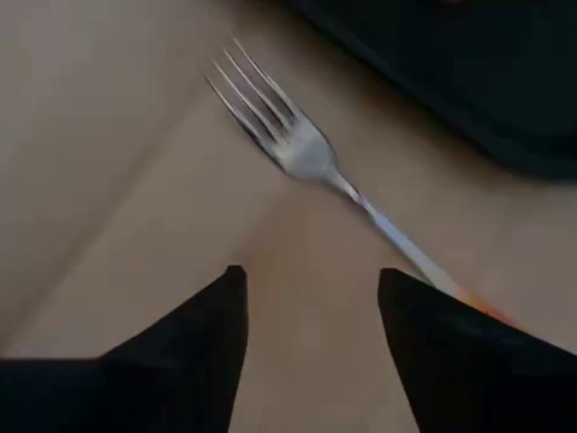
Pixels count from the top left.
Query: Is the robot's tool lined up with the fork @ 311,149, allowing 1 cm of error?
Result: No
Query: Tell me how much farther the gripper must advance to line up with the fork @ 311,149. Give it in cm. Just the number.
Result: 6.1
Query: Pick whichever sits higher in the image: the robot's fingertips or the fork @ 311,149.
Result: The fork @ 311,149
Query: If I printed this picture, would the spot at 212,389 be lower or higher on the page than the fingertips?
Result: Lower
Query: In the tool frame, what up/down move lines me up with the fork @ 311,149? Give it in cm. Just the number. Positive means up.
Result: 2.8
